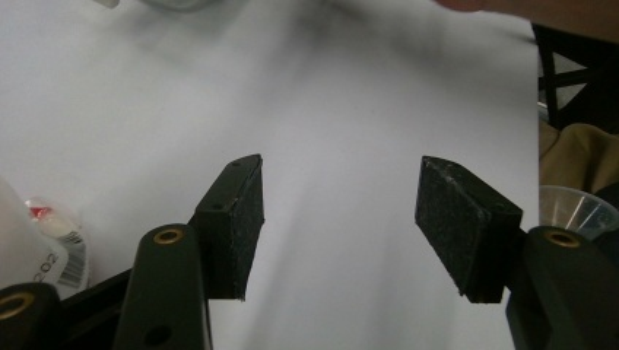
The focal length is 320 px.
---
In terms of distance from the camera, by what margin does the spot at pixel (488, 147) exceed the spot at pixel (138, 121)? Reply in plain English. Measured from the camera, the spot at pixel (488, 147) sits behind the spot at pixel (138, 121) by 49 millimetres.
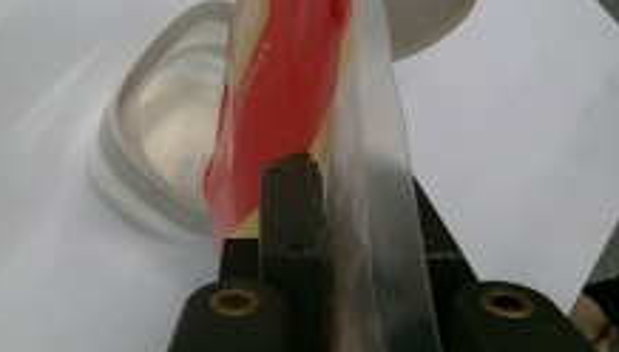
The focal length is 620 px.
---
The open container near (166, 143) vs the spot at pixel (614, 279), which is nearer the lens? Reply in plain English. Of the spot at pixel (614, 279) and the open container near (166, 143), the one nearer the lens is the open container near (166, 143).
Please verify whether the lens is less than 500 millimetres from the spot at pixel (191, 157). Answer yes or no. Yes
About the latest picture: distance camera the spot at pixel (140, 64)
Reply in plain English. The distance between the camera and the spot at pixel (140, 64) comes out to 212 millimetres.
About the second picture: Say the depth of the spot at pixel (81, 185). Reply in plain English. The photo places the spot at pixel (81, 185) at a depth of 291 millimetres.
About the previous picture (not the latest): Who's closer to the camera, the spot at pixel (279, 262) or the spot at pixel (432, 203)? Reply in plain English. Of the spot at pixel (279, 262) and the spot at pixel (432, 203), the camera is closer to the spot at pixel (432, 203).
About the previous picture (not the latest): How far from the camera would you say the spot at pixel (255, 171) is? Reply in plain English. The spot at pixel (255, 171) lies at roughly 96 millimetres from the camera.
